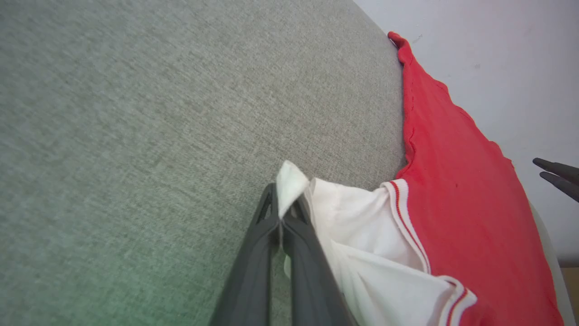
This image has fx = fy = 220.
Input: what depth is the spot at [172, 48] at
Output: around 10.8 centimeters
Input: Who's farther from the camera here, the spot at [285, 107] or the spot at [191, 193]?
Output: the spot at [285, 107]
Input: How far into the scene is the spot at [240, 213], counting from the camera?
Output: around 10.0 centimeters
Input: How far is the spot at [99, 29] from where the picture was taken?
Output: around 9.4 centimeters
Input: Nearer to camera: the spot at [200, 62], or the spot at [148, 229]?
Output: the spot at [148, 229]
